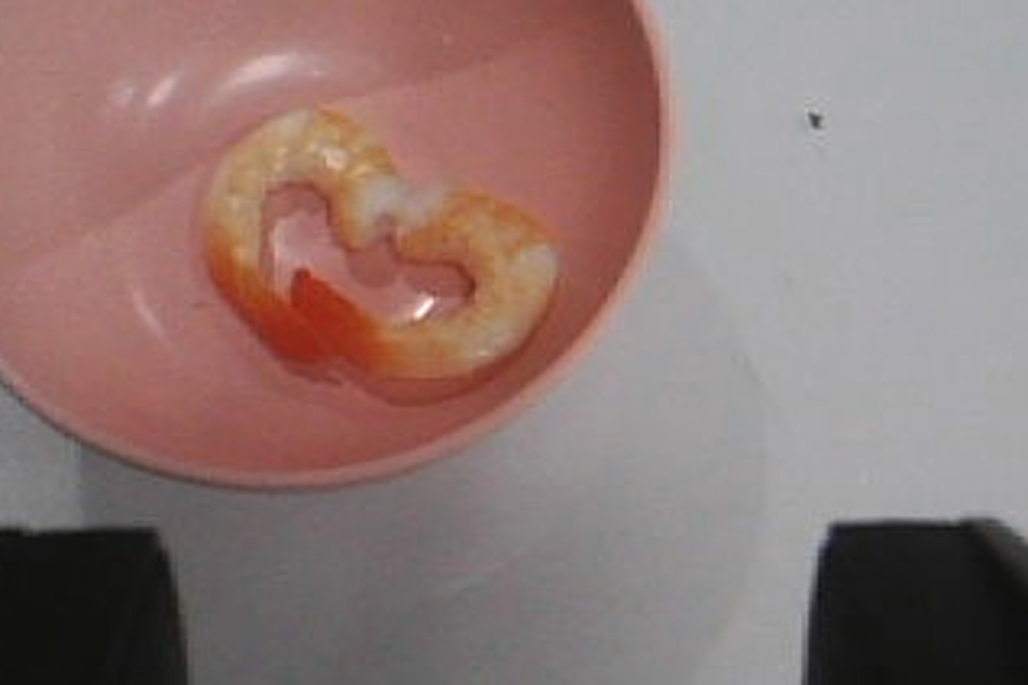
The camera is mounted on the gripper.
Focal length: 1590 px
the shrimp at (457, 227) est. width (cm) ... 3.9
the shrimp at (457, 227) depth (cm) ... 31.8
